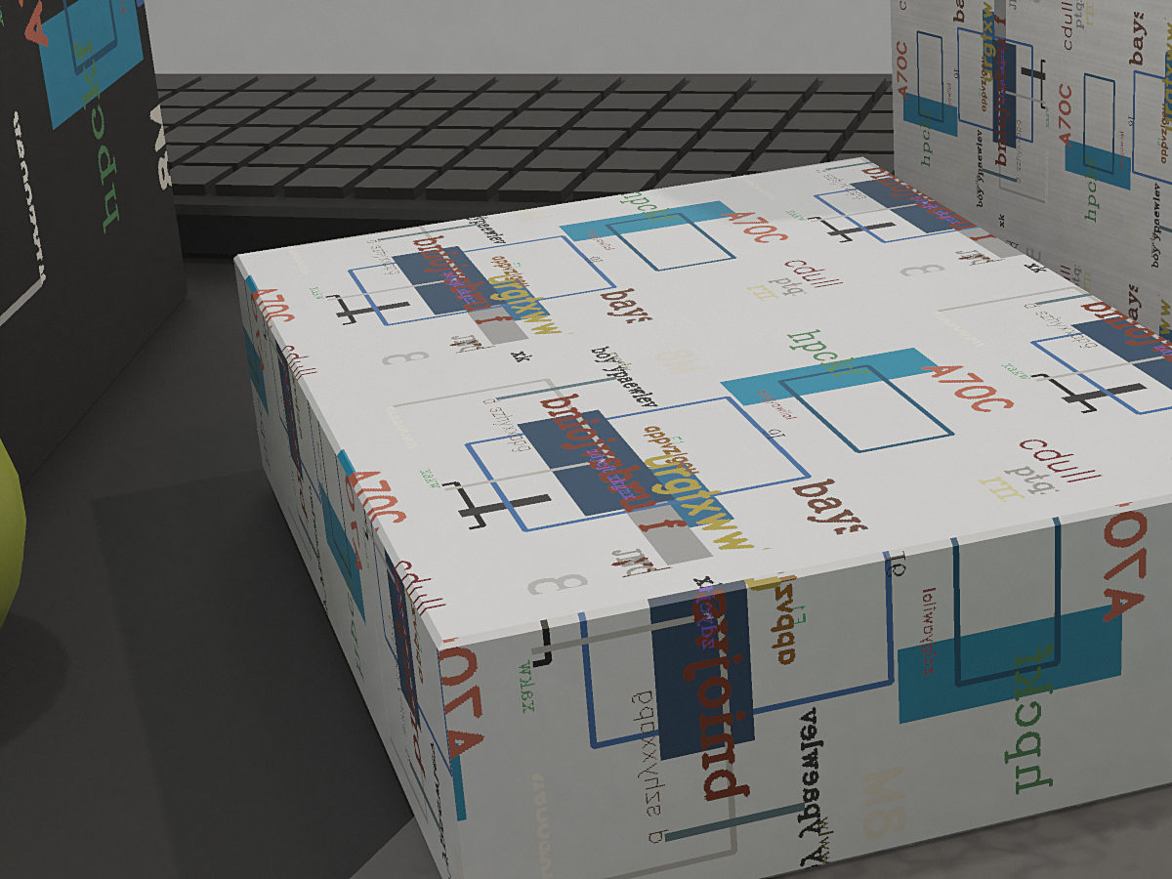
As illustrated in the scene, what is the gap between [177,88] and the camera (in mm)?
674

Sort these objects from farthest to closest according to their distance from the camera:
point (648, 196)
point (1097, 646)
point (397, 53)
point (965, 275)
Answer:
1. point (397, 53)
2. point (648, 196)
3. point (965, 275)
4. point (1097, 646)

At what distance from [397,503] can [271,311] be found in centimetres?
8.9

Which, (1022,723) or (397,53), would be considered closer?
(1022,723)

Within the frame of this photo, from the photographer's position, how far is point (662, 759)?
0.283 meters

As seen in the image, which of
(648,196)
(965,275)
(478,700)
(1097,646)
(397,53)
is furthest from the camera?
(397,53)

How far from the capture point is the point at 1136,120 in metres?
0.424

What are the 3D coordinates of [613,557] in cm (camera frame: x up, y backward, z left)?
(-1.5, -28.7, -0.4)

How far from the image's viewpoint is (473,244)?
1.354ft

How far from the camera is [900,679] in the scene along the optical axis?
0.289m

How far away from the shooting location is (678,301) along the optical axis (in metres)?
0.375

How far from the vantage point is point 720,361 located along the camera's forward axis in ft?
1.141

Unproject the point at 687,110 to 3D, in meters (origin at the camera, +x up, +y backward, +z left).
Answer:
(0.088, -0.607, -0.027)

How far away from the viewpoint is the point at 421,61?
942 mm

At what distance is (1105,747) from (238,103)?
16.20 inches

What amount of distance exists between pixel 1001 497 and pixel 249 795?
116 mm

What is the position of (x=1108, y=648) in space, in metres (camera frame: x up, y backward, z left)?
(-0.027, -0.296, -0.068)

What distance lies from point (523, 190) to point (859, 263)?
17.4 centimetres

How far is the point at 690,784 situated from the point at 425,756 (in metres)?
0.035

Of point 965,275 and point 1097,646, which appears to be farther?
point 965,275

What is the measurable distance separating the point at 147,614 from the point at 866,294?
0.132 meters

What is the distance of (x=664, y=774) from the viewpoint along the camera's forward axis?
0.284 m
